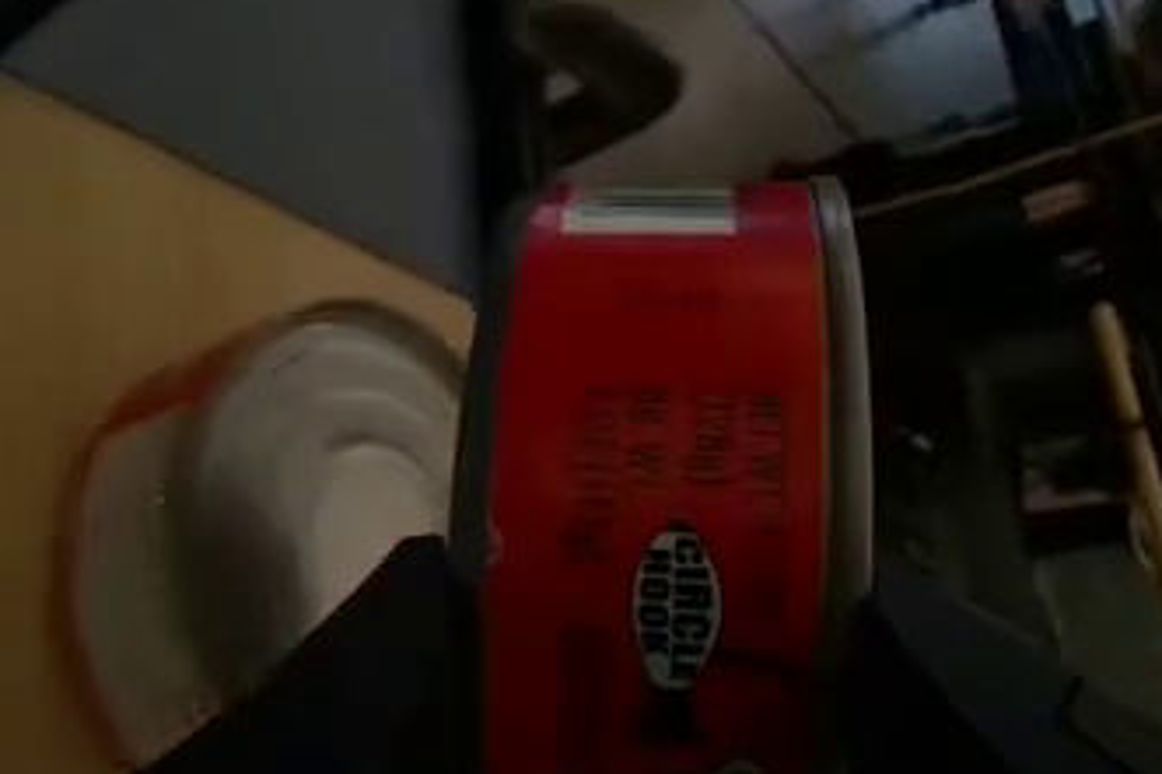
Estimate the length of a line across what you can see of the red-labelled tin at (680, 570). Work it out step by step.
Physical span ≈ 3.2 cm
Edges: (467, 570), (869, 570)
Apparent span = 869 - 467 = 402 px
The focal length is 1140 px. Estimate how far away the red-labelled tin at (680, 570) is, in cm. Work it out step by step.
Depth = focal length × physical span / apparent span = 1140 × 3.2 / 402 = 9.1 cm
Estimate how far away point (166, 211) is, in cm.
20.7
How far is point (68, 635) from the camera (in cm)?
16.6
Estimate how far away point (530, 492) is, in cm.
9.1
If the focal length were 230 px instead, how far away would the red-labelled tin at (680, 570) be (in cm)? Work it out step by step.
Depth = focal length × physical span / apparent span = 230 × 3.2 / 402 = 1.8 cm
